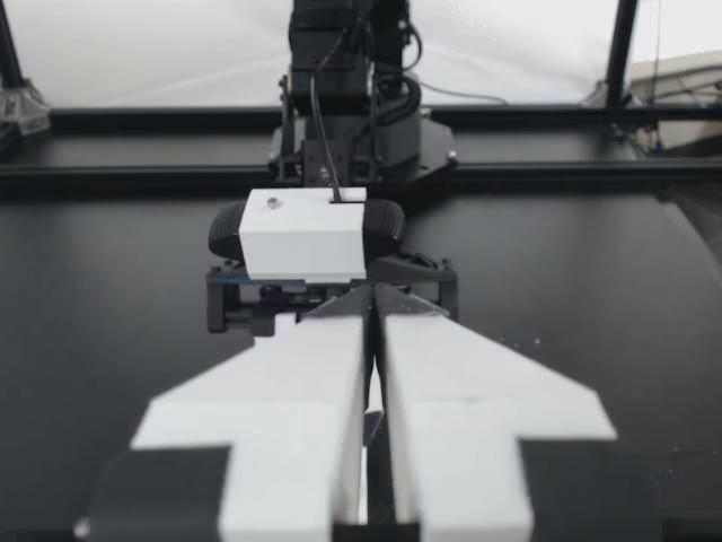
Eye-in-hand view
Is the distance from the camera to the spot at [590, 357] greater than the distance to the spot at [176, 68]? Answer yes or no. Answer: No.
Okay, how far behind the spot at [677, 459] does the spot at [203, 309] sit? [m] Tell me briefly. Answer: Just about 0.133 m.
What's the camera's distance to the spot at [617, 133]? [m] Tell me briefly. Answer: It's about 0.868 m away.
